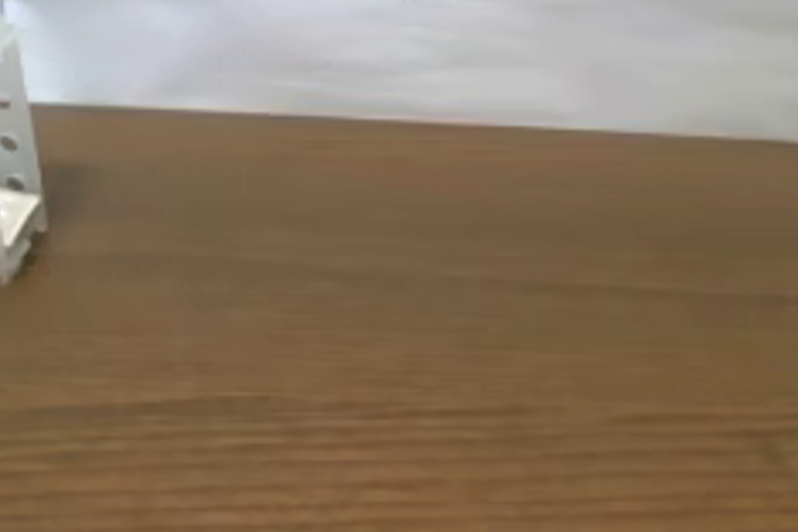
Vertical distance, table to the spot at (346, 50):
39 millimetres
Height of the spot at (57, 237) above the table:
0 millimetres
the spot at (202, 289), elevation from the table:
0 millimetres
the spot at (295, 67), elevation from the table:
28 millimetres
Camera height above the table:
252 millimetres
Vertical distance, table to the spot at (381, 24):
54 millimetres
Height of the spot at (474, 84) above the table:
24 millimetres
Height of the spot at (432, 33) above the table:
51 millimetres
